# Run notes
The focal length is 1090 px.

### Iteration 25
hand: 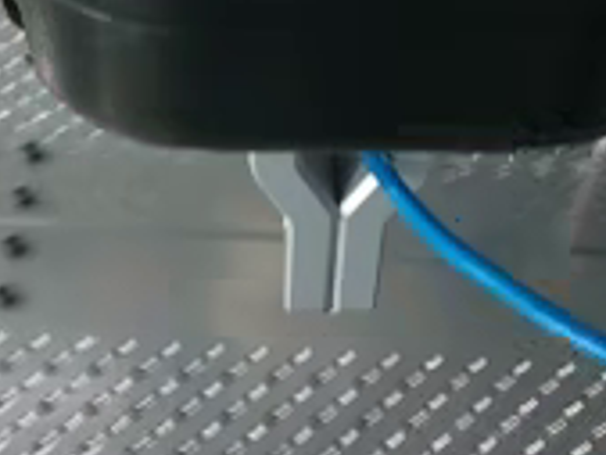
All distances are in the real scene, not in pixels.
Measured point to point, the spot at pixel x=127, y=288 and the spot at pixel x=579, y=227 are 22.8 cm apart.
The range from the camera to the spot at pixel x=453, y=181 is 56.8 cm.

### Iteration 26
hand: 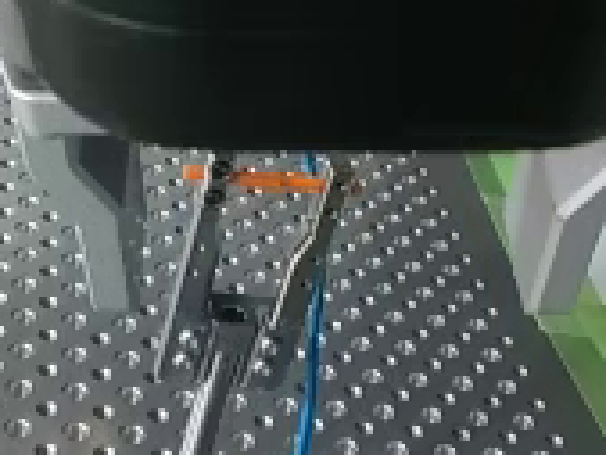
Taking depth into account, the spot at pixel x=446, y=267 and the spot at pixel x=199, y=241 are 30.7 cm apart.
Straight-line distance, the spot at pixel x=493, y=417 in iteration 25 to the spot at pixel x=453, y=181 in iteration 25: 13.6 cm.
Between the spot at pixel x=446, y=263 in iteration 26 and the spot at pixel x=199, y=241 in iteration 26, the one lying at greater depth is the spot at pixel x=446, y=263 in iteration 26.
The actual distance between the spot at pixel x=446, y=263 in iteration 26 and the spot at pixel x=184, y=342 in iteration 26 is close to 29.4 cm.
